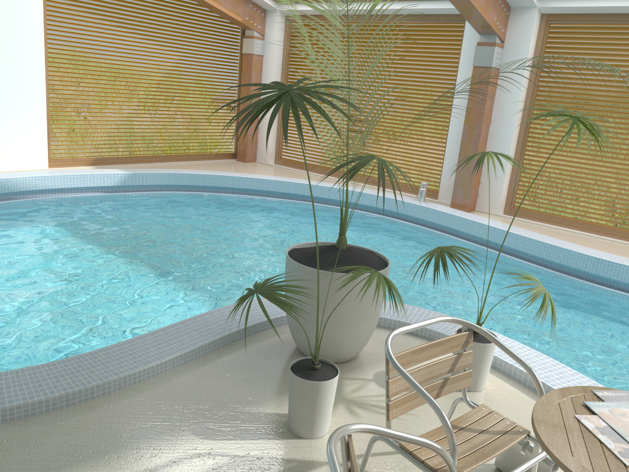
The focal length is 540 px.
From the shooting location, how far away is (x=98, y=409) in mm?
2731

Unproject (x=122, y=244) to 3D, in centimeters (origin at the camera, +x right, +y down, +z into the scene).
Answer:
(-217, 10, 616)

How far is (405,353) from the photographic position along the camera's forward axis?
2.18 metres

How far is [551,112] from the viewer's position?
2.87 m

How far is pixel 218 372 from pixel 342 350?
29.7 inches

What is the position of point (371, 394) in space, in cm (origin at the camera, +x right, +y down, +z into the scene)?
(32, 91, 311)

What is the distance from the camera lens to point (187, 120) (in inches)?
632

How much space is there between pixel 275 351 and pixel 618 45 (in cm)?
698

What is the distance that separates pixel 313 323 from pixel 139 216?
4897 millimetres

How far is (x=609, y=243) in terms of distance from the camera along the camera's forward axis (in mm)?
7459

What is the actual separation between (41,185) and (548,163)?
24.8 ft

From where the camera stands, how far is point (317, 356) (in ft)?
8.69

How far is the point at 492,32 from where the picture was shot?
7815 mm

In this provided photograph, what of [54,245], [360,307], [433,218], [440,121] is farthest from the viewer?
[440,121]

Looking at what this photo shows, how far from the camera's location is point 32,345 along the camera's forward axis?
3.80 m

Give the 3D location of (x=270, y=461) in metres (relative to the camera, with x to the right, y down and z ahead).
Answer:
(-0.20, 1.03, 2.48)

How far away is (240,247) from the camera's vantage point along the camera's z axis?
21.3ft

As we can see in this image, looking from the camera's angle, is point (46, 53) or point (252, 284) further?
point (46, 53)

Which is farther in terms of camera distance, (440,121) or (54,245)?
(440,121)

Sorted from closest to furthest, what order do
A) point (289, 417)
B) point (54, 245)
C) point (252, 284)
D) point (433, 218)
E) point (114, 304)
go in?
point (289, 417)
point (114, 304)
point (252, 284)
point (54, 245)
point (433, 218)

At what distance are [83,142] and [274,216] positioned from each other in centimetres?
1001

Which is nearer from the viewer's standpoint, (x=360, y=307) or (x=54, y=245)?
(x=360, y=307)

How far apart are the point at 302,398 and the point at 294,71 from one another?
31.6ft
